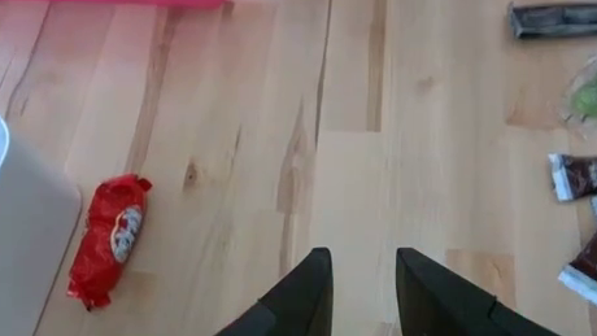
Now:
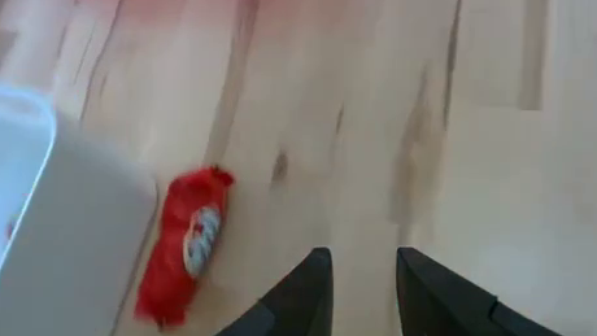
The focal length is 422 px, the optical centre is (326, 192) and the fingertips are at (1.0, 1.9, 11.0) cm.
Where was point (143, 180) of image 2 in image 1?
[70, 187]
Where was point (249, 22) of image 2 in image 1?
[161, 63]
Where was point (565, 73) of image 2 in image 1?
[395, 107]
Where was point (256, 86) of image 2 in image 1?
[168, 113]
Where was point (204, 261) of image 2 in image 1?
[128, 250]
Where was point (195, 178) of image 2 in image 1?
[120, 183]
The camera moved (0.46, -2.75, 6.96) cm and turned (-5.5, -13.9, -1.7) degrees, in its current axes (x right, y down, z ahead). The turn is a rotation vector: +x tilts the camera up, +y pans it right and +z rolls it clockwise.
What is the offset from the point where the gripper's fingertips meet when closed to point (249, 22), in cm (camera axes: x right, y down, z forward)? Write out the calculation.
In image 1: (161, 63)
Lens distortion: small, but the shift is too small to rely on once the turn is undone
Depth by eye ≈ 25.9 cm
Right of the camera = (x - centre x) · depth / focal length = (249 - 326) · 25.9 / 422 = -4.7 cm
Down from the camera = (y - centre y) · depth / focal length = (22 - 192) · 25.9 / 422 = -10.4 cm
Offset = (right, down, depth) - fingertips = (-4.7, -10.4, 25.9) - (1.0, 1.9, 11.0) = (-5.7, -12.3, 14.9) cm
Between the fingers? no
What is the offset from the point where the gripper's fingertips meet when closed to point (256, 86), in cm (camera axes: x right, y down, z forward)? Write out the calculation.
In image 1: (168, 113)
Lens distortion: small
Without the rotation = (168, 113) rotated by (5.5, 13.9, 1.7) degrees = (278, 73)
Parallax in x = 278 - 256 = 22 px
Pixels from centre = 278 - 326 = -48 px
Depth = (focal length · move right - pixels from centre · move ahead) / parallax = (422 · 0.46 - (-48) · 6.96) / 22 = (194.12 - (-334.08)) / 22 = 528.2 / 22 = 24.0 cm
Right of the camera = (x - centre x) · depth / focal length = (256 - 326) · 24.0 / 422 = -4.0 cm
Down from the camera = (y - centre y) · depth / focal length = (86 - 192) · 24.0 / 422 = -6.0 cm
Offset = (right, down, depth) - fingertips = (-4.0, -6.0, 24.0) - (1.0, 1.9, 11.0) = (-5.0, -7.9, 13.0) cm
Between the fingers? no
